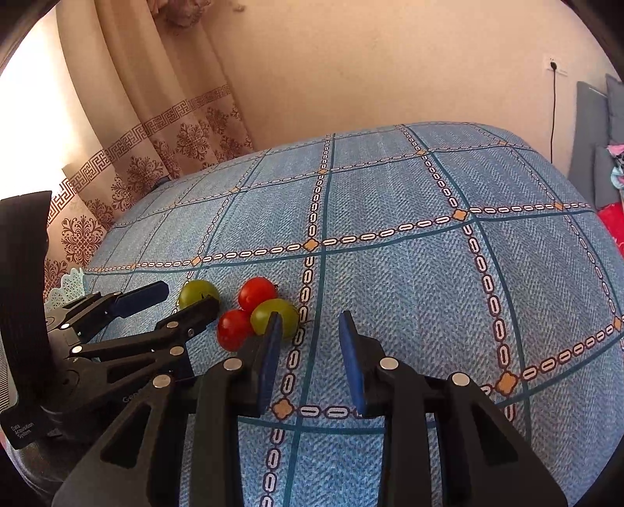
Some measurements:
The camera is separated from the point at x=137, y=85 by 16.6 inches.
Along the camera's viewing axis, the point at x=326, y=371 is 5.0 inches out.
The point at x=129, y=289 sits 9.2 inches from the camera.
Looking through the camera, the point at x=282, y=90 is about 32.0 inches away.
